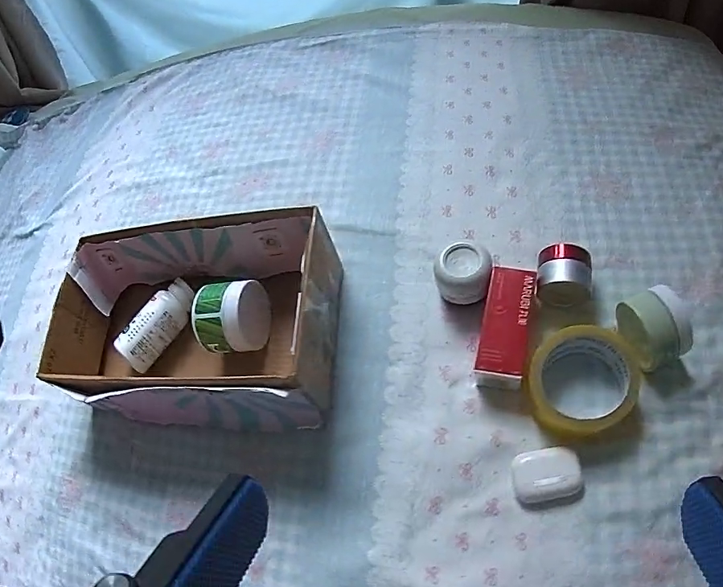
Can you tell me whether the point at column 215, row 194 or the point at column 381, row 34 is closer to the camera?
the point at column 215, row 194
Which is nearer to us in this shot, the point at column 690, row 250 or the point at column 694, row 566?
the point at column 694, row 566
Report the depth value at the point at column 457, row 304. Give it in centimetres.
47.4 centimeters
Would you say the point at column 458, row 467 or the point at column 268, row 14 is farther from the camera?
the point at column 268, row 14
